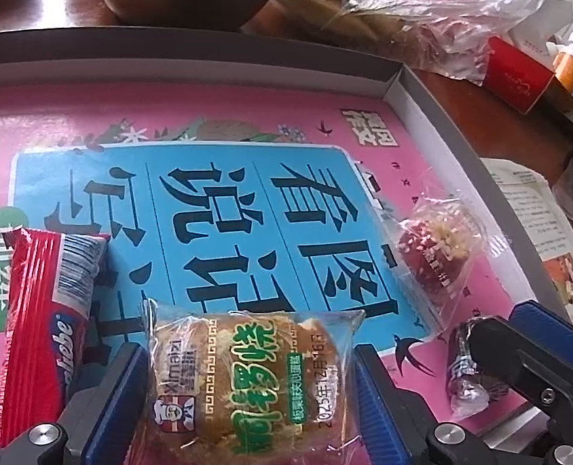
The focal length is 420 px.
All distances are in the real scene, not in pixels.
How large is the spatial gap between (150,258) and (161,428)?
70 mm

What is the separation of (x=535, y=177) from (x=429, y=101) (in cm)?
14.9

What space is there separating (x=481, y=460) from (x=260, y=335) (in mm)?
65

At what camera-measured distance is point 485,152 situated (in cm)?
31.7

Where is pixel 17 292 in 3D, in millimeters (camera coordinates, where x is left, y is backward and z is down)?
(74, -98, 16)

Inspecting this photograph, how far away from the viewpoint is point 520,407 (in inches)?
6.52

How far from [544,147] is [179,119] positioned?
393 mm

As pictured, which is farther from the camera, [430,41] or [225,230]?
[430,41]

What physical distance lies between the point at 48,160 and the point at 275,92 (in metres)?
0.13

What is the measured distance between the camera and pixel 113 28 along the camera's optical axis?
178 millimetres

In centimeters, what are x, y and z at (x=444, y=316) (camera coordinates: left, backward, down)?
(-7.2, -17.7, 3.7)

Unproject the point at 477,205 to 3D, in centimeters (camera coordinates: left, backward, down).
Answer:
(-10.9, -22.2, -1.6)

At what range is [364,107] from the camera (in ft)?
0.86

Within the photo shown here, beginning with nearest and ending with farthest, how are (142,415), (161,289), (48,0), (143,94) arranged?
(142,415) → (161,289) → (143,94) → (48,0)

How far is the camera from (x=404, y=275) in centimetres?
18.3

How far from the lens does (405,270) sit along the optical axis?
0.18 m

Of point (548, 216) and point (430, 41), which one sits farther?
point (430, 41)

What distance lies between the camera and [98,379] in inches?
4.53

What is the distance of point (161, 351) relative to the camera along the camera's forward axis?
0.10 metres

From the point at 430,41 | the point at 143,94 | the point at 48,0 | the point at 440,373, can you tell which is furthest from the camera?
the point at 430,41

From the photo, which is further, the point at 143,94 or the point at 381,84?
the point at 381,84

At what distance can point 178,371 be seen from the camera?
10.1 cm

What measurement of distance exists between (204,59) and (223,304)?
13.7 centimetres
